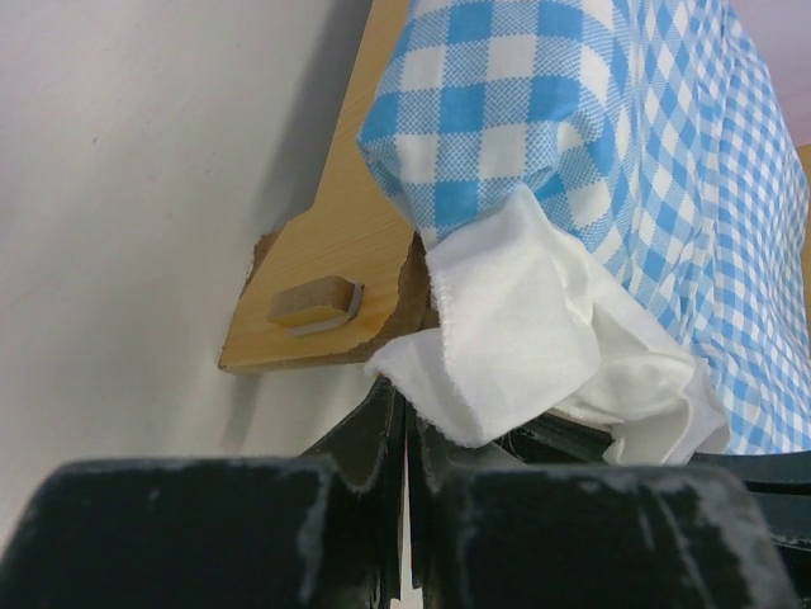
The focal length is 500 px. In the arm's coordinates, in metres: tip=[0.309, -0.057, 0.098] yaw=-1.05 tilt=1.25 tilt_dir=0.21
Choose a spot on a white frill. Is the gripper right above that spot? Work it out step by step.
White frill: pixel (507, 317)
Spot straight below the gripper: (405, 367)
Offset right in the image ≈ -0.016 m, ignoring height (the point only appears right of the landing spot because of the viewpoint)
Offset up in the image ≈ 0.004 m
Image right, in the arm's axes = (cos(yaw), sin(yaw)) = (cos(-1.05), sin(-1.05)) = (0.498, -0.867)
Image up, in the arm's axes = (-sin(yaw), cos(yaw)) = (0.867, 0.498)
Move = offset right × image right + offset up × image up = -0.016 × (0.498, -0.867) + 0.004 × (0.867, 0.498) = (-0.004, 0.016) m
Goal = tip + move = (0.309, -0.057) + (-0.004, 0.016) = (0.305, -0.041) m
Distance to move = √((-0.004)² + 0.016²) = 0.016 m
Lined up (within 0.02 m)? 0.016 < 0.02, so yes
